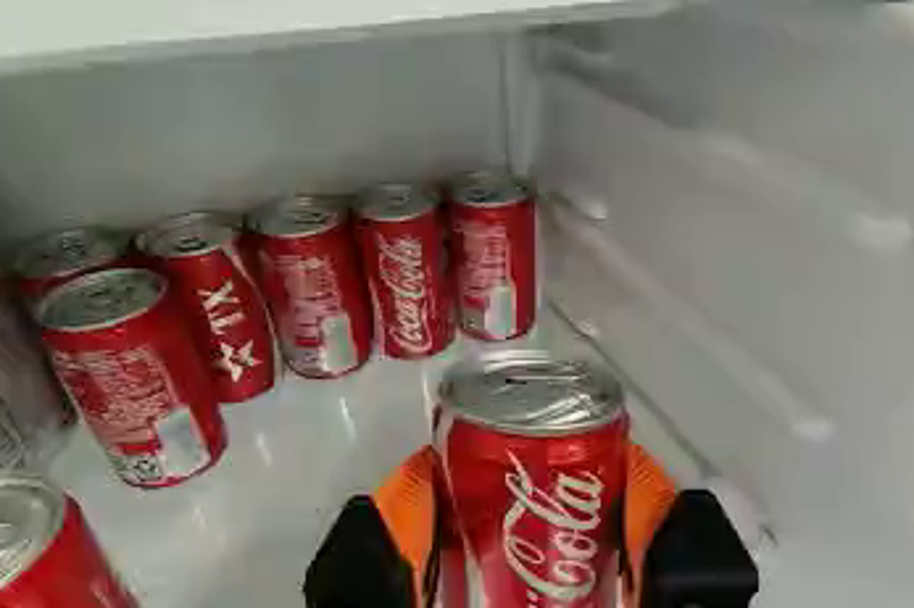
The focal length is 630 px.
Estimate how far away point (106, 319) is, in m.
0.28
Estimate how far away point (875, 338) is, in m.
0.22
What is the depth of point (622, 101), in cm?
32.1
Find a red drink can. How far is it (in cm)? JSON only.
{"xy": [193, 248], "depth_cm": 33.1}
